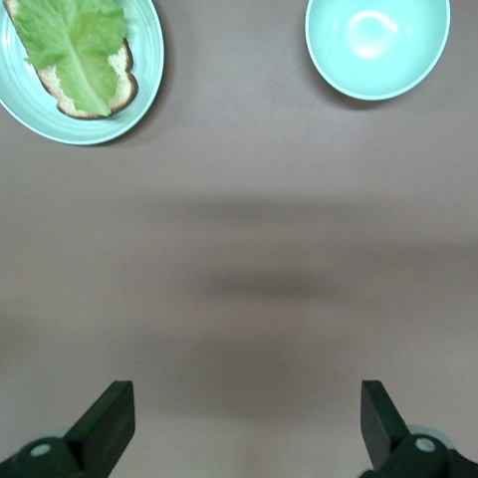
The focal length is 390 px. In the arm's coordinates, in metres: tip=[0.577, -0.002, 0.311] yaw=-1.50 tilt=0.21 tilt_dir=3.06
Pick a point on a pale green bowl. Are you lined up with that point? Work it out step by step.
Pale green bowl: pixel (376, 45)
Spot straight below the gripper: (272, 217)
Offset right in the image: about 0.115 m
Offset up in the image: about 0.185 m
Image right, in the arm's axes = (cos(yaw), sin(yaw)) = (cos(-1.50), sin(-1.50)) = (0.071, -0.997)
Image up, in the arm's axes = (-sin(yaw), cos(yaw)) = (0.997, 0.071)
Move = offset right * image right + offset up * image up = 0.115 * (0.071, -0.997) + 0.185 * (0.997, 0.071) = (0.193, -0.102) m
Target = tip + move = (0.577, -0.002) + (0.193, -0.102) = (0.770, -0.104) m
Distance to move = sqrt(0.193^2 + (-0.102)^2) = 0.218 m
Lined up (within 0.02 m)? 0.218 >= 0.02, so no
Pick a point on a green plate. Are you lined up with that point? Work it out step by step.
Green plate: pixel (145, 80)
Spot straight below the gripper: (272, 217)
Offset right in the image: about -0.136 m
Offset up in the image: about 0.158 m
Image right, in the arm's axes = (cos(yaw), sin(yaw)) = (cos(-1.50), sin(-1.50)) = (0.071, -0.997)
Image up, in the arm's axes = (-sin(yaw), cos(yaw)) = (0.997, 0.071)
Move = offset right * image right + offset up * image up = -0.136 * (0.071, -0.997) + 0.158 * (0.997, 0.071) = (0.148, 0.147) m
Target = tip + move = (0.577, -0.002) + (0.148, 0.147) = (0.725, 0.145) m
Distance to move = sqrt(0.148^2 + 0.147^2) = 0.209 m
Lined up (within 0.02 m)? 0.209 >= 0.02, so no
